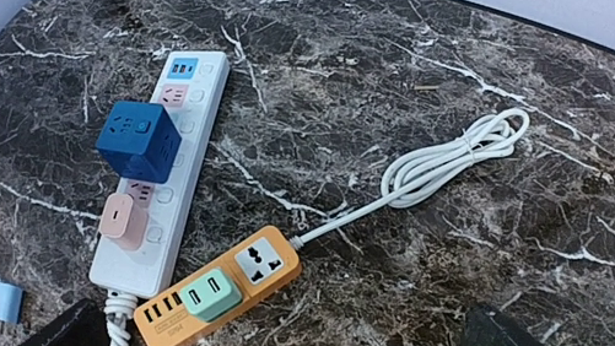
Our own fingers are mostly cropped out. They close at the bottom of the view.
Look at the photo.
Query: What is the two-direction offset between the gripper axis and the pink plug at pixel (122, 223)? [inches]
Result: 5.7 left, 5.8 down
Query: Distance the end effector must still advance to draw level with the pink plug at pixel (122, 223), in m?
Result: 0.209
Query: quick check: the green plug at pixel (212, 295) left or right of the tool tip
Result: left
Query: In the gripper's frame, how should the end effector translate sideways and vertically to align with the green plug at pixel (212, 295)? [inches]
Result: 2.2 left, 6.5 down
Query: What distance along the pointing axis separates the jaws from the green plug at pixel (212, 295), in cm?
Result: 15.0
